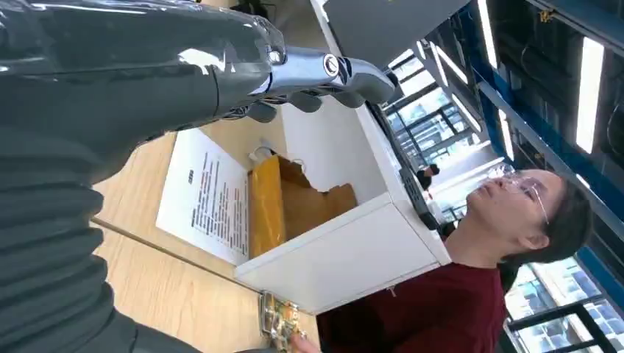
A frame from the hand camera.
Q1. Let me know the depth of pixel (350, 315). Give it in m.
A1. It's 0.608 m away.

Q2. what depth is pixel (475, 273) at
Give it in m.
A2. Maybe 0.572 m.

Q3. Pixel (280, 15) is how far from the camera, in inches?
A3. 49.0 in.

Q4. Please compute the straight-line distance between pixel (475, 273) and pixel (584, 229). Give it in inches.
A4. About 7.7 in, straight-line.

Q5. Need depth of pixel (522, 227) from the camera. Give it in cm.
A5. Close to 55.5 cm.

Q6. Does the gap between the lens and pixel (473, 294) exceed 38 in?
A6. no

